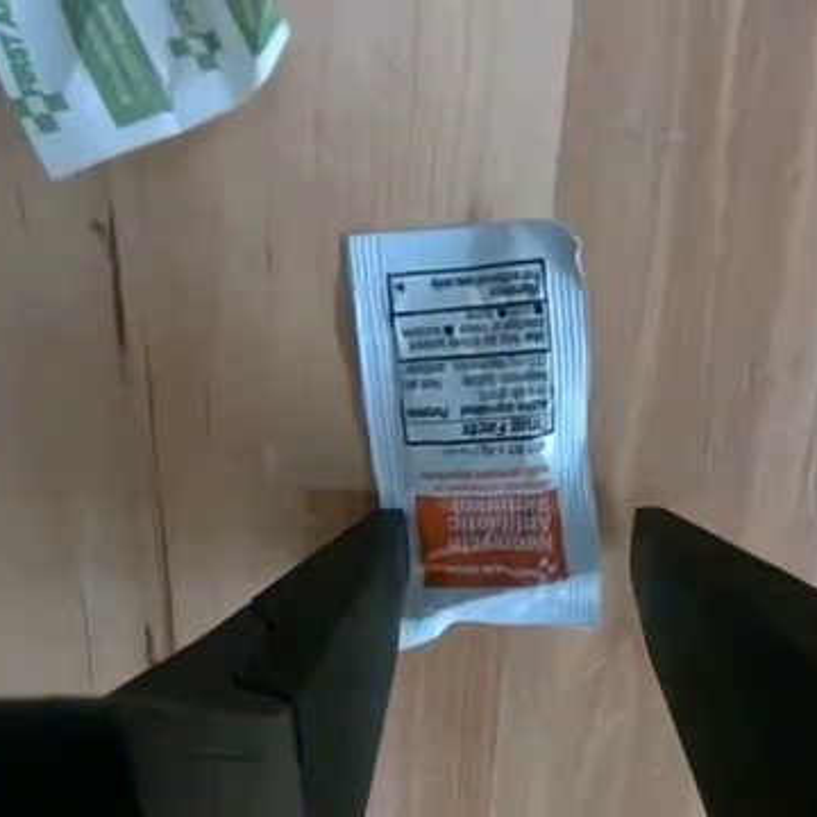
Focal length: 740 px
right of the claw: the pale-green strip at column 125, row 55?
Nope.
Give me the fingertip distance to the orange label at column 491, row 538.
Approx. 6 millimetres.
